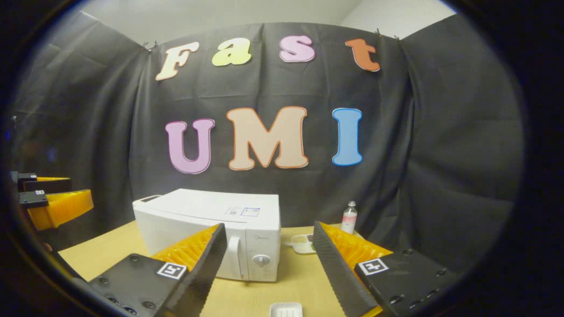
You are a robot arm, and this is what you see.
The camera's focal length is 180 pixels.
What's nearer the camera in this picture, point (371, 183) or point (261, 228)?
Point (261, 228) is nearer the lens.
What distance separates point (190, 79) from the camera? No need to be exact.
71 cm from the camera.
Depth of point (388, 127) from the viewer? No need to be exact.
Point (388, 127) sits about 74 cm away.
